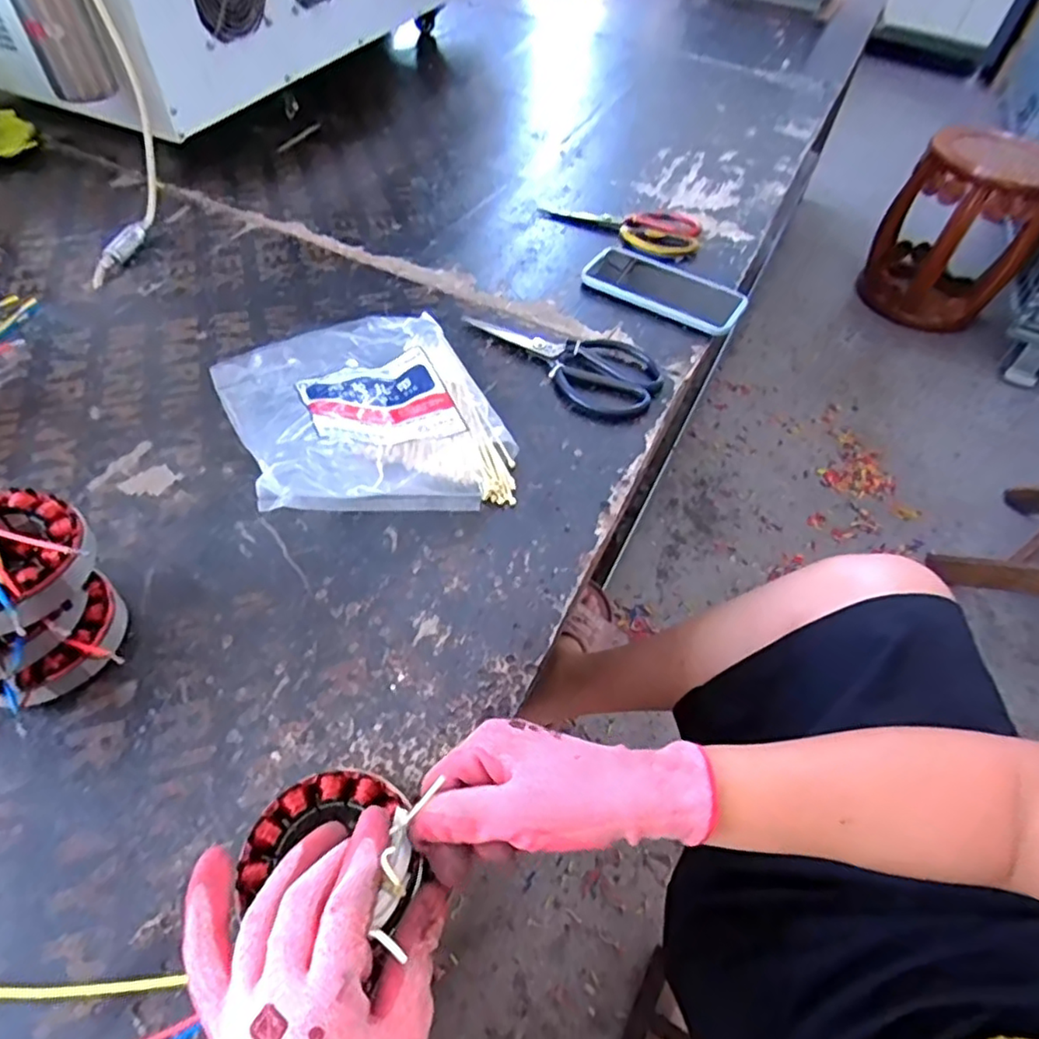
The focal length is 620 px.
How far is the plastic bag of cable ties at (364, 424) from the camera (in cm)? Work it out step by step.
Opposite edges: (231, 426), (494, 409)
True size ≈ 21.2 cm
Apparent size = √((494 - 231)² + (426 - 409)²) = 264 px
Distance from the camera = focal length × true size / apparent size = 620 × 21.2 / 264 = 49.8 cm
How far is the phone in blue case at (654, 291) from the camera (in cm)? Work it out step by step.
Opposite edges: (589, 261), (738, 320)
True size ≈ 17.3 cm
Apparent size = √((738 - 589)² + (320 - 261)²) = 160 px
Distance from the camera = focal length × true size / apparent size = 620 × 17.3 / 160 = 67.0 cm
